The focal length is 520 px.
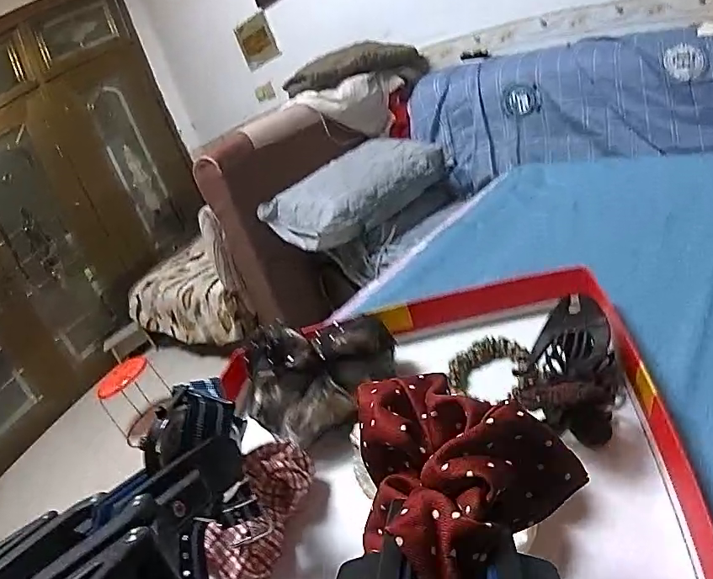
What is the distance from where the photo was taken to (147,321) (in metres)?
3.044

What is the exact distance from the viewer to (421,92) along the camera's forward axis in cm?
198.9

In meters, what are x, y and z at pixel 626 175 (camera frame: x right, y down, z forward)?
(0.292, -0.138, 0.510)

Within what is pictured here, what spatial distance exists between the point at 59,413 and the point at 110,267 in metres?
1.059

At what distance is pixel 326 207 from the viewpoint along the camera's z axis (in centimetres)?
162.8

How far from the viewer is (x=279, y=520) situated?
238 millimetres

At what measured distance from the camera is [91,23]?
3075 mm

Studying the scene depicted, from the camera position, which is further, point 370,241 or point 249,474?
point 370,241

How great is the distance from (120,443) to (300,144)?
1.653 m

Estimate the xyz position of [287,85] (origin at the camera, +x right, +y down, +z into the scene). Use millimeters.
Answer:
(-311, -866, 2057)

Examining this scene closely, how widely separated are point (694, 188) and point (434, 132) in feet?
5.175

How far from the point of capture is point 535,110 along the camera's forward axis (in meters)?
1.599

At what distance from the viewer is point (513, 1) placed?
1.724 metres

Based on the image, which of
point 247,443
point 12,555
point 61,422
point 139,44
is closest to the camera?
point 12,555

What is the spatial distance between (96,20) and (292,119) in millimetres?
2546

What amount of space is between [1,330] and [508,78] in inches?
127.06

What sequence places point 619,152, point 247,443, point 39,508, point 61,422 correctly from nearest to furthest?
1. point 247,443
2. point 619,152
3. point 39,508
4. point 61,422

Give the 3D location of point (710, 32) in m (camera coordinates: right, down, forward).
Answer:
(1.007, -0.852, 1.158)

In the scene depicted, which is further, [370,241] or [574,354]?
[370,241]

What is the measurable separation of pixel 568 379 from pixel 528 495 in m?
0.126

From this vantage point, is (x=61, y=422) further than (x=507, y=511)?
Yes

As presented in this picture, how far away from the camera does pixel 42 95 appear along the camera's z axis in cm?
292.0

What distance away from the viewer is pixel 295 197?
1.738 m
